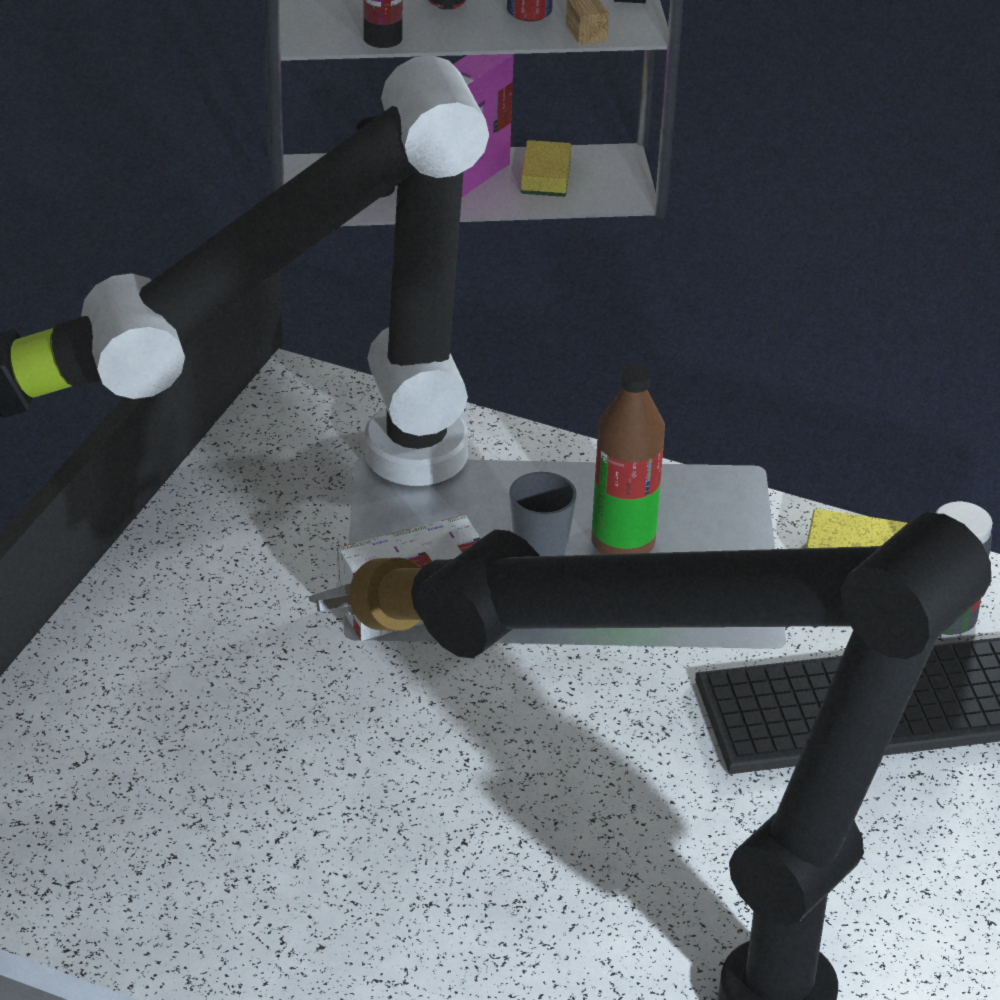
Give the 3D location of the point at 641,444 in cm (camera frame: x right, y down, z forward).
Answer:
(13.9, -5.5, 271.3)

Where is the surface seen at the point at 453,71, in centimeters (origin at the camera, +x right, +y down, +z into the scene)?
(-4.5, -41.4, 266.8)

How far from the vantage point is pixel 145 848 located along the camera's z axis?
2.48m

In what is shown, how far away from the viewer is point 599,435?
2.73 meters

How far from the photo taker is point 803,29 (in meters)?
4.90

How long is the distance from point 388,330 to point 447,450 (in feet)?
0.46

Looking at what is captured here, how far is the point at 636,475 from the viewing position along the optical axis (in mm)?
2737

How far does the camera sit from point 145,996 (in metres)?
2.35

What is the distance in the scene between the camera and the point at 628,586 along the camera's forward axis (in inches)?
84.20

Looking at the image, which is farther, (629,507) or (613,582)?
(629,507)

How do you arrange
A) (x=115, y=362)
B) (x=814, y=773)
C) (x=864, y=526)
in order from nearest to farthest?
(x=814, y=773) < (x=115, y=362) < (x=864, y=526)

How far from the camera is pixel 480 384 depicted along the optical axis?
4.07 m

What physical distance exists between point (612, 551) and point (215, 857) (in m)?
0.56

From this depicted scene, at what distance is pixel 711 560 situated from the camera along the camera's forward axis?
6.884ft

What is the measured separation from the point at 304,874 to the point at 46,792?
26.0 centimetres

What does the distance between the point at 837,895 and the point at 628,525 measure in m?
0.49

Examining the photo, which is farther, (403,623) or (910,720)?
(910,720)
